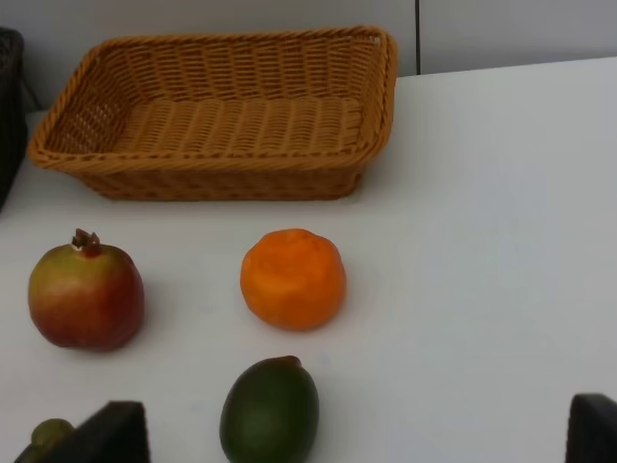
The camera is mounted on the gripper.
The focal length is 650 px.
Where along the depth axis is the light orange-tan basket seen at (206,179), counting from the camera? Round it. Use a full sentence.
The distance between the camera and the light orange-tan basket seen at (206,179) comes out to 53 cm.
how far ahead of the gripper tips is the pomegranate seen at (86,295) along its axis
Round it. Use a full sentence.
The axial distance from the jaws to the pomegranate seen at (86,295) is 29 cm.
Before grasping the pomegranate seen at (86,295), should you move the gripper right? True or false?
False.
